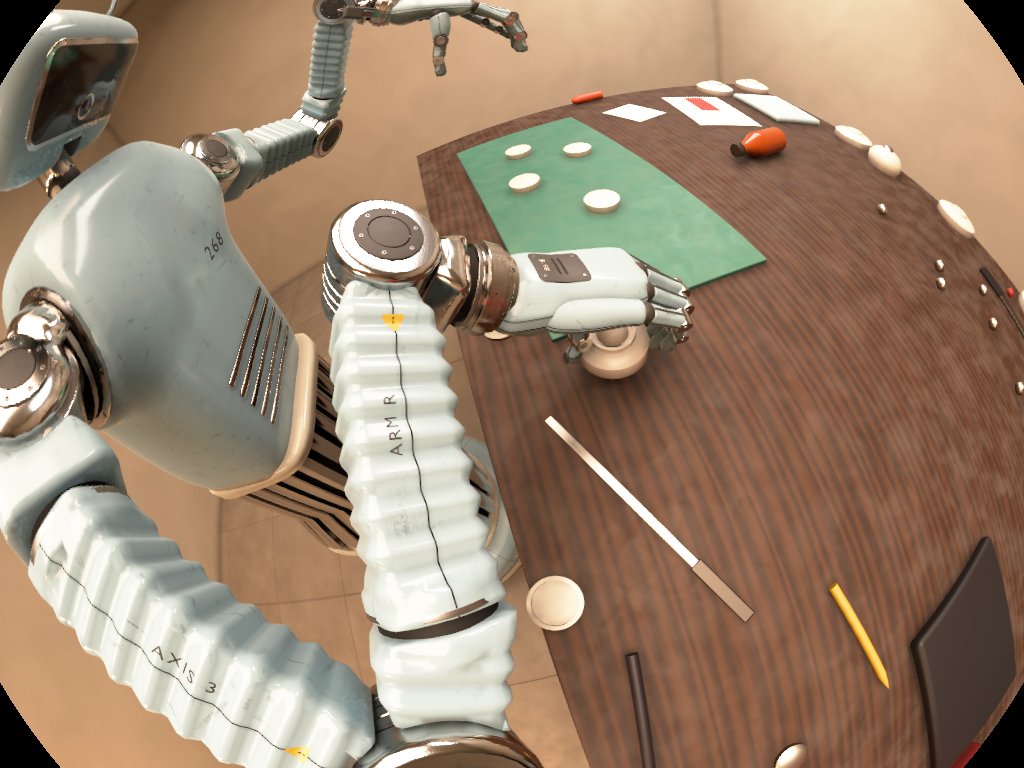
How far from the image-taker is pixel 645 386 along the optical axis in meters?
0.36

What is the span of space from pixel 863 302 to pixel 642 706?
567 mm

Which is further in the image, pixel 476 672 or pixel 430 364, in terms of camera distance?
pixel 430 364

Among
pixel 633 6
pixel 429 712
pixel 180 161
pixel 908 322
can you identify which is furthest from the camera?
pixel 633 6

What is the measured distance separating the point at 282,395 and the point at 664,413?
1.383 ft

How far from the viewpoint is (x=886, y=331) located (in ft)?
0.96

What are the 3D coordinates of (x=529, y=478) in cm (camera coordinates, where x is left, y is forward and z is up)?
(-1.7, 34.8, -9.4)

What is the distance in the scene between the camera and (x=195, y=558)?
110.8cm

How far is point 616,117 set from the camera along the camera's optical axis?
75.3 centimetres

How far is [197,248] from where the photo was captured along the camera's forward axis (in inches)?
8.88

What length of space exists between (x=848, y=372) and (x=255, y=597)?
79.00 inches

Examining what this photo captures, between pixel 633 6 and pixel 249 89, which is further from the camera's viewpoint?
pixel 633 6

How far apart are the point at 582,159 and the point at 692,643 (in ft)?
2.64

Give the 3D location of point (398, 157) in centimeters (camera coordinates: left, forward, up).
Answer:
(72.7, 189.3, 145.2)

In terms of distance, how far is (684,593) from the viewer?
0.829 ft

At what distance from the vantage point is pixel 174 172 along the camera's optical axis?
0.600 ft

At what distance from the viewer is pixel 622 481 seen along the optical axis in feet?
1.06

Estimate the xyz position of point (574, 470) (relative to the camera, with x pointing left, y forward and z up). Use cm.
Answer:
(-6.1, 34.1, -8.5)

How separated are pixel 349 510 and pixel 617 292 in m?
0.51

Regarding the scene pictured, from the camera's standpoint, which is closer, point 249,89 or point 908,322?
point 908,322

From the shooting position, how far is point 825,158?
0.50m

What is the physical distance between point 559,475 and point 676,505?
0.12 meters

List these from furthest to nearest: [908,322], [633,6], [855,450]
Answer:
[633,6], [908,322], [855,450]
